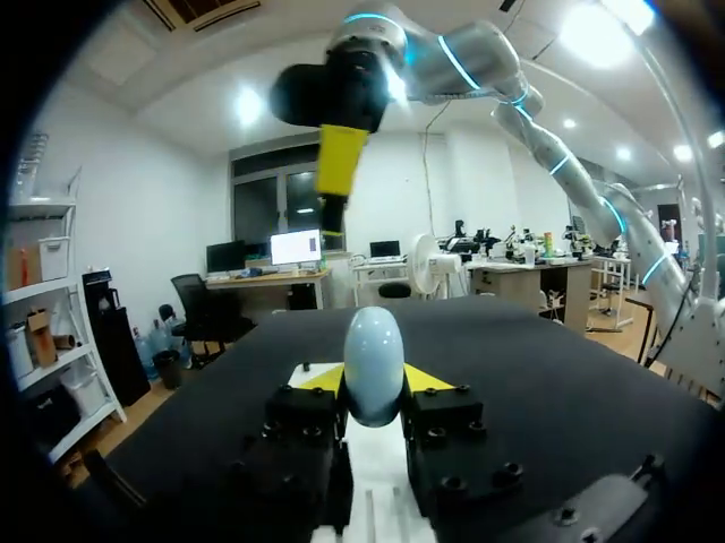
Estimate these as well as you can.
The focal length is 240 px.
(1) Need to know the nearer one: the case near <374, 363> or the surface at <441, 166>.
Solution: the case near <374, 363>
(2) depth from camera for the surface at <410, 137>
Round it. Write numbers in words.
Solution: eight feet
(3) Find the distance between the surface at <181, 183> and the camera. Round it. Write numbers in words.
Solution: six feet
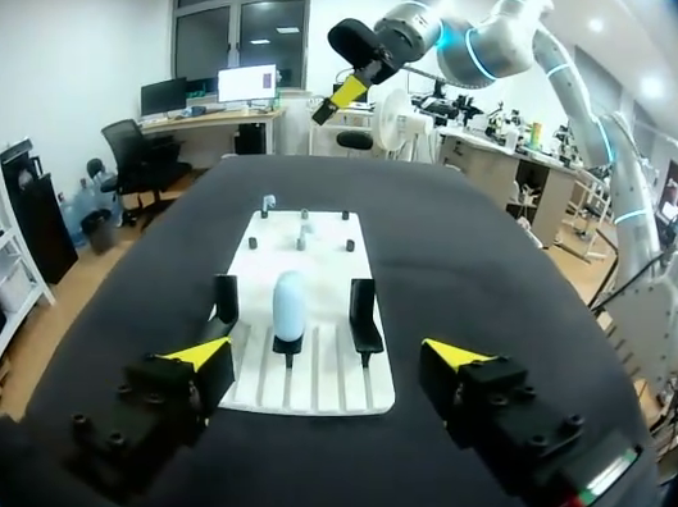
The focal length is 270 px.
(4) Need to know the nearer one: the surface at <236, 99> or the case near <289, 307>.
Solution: the case near <289, 307>
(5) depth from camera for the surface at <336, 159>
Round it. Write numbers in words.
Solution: two feet
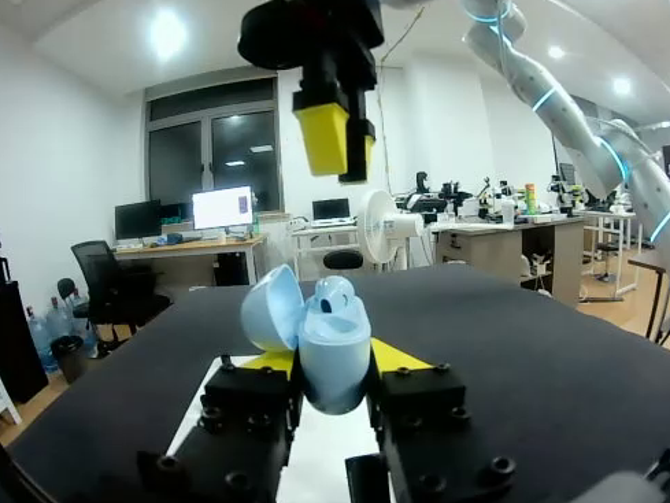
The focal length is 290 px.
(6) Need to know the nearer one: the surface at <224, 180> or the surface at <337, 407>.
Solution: the surface at <337, 407>
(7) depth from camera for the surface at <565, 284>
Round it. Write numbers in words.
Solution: five feet
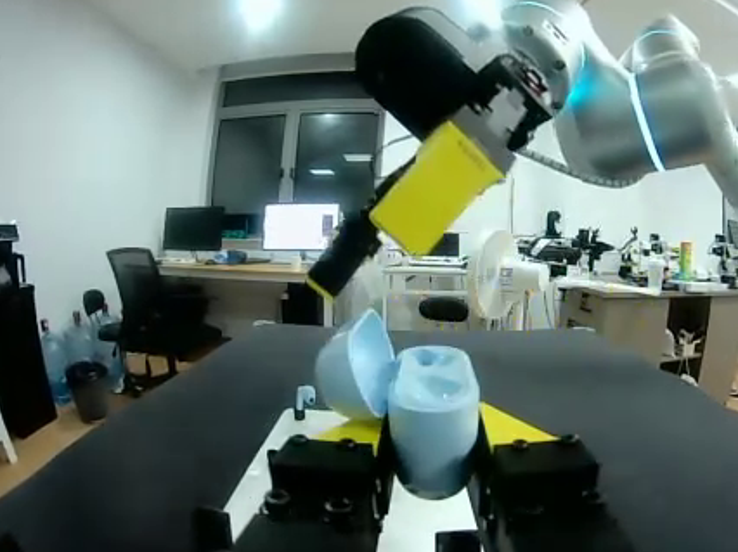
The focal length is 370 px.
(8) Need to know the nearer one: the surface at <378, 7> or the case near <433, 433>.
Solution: the case near <433, 433>
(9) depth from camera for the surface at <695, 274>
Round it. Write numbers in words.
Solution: four feet
